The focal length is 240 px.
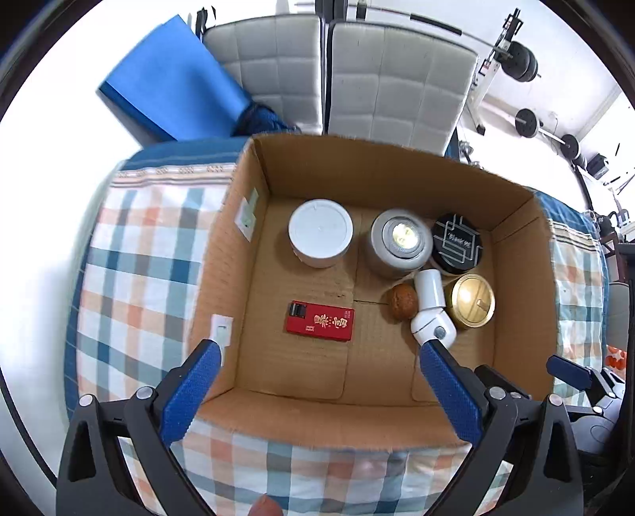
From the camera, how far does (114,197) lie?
29.5 centimetres

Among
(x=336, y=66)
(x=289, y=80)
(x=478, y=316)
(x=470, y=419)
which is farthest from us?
(x=289, y=80)

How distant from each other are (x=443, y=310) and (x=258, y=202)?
0.755 ft

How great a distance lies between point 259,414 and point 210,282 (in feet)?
0.370

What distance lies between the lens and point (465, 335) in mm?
245

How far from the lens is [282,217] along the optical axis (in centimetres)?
28.2

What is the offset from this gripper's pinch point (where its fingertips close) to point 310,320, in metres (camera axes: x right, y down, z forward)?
(-0.007, 0.016, 0.111)

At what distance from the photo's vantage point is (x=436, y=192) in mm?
236

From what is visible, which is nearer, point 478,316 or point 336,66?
point 478,316

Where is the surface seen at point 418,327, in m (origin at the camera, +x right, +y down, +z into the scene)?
(0.103, 0.059, 0.230)

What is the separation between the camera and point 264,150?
21.4cm

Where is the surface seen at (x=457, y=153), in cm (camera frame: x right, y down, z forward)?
(74.1, -61.7, 104.4)

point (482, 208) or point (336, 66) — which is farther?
point (336, 66)

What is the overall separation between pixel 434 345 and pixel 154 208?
1.213ft

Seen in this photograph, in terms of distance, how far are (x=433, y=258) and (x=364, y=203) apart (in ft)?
0.336

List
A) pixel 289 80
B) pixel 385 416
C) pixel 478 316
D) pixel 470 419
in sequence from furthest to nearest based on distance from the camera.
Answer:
pixel 289 80
pixel 478 316
pixel 385 416
pixel 470 419

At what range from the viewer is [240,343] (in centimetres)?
24.4

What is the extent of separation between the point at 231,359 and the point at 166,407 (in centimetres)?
17.1

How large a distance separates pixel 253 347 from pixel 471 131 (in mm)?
1848

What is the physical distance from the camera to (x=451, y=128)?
0.540 m

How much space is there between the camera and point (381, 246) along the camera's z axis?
0.735ft

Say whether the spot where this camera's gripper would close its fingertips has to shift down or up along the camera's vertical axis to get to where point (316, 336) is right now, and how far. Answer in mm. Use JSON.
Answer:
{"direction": "down", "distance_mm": 33}

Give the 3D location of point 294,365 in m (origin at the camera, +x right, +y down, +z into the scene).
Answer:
(-0.025, 0.100, 0.238)

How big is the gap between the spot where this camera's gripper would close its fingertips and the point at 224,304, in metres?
0.108

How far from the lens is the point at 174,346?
24.6 centimetres

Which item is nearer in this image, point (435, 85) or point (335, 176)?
point (335, 176)

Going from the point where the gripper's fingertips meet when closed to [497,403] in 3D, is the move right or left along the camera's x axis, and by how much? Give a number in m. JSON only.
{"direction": "right", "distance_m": 0.061}
